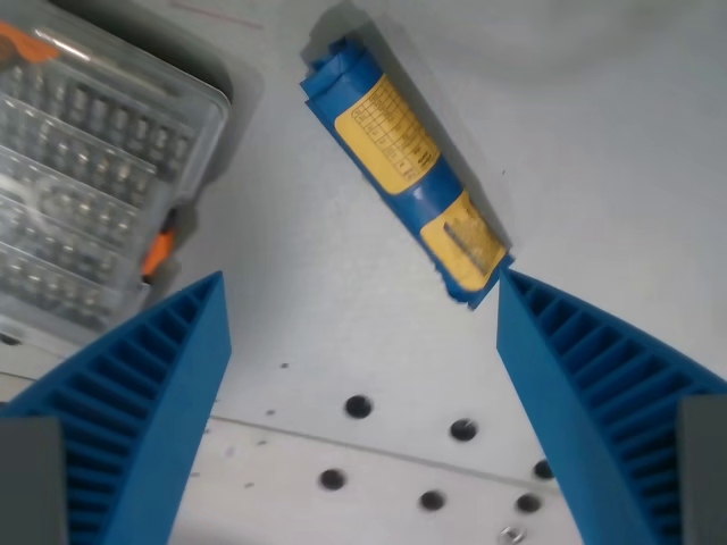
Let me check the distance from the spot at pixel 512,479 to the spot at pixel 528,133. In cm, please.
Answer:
Approx. 23.0 cm.
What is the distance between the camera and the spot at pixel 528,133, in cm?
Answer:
Approx. 35.8 cm.
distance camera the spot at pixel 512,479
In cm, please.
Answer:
Approx. 45.6 cm.
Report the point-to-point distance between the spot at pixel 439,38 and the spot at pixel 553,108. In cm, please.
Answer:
Approx. 6.9 cm.
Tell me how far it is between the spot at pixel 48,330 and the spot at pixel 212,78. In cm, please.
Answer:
Approx. 16.6 cm.
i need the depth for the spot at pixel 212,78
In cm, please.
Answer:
Approx. 34.6 cm.
